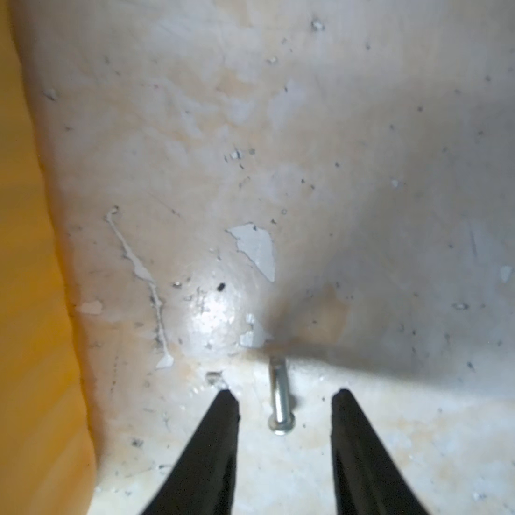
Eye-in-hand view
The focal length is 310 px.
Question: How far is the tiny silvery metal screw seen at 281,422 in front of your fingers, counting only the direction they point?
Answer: Projected onto the approach axis, the distance from the fingertips to the tiny silvery metal screw seen at 281,422 comes to 1.1 centimetres.

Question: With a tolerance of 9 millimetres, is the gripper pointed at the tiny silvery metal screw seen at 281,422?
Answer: no

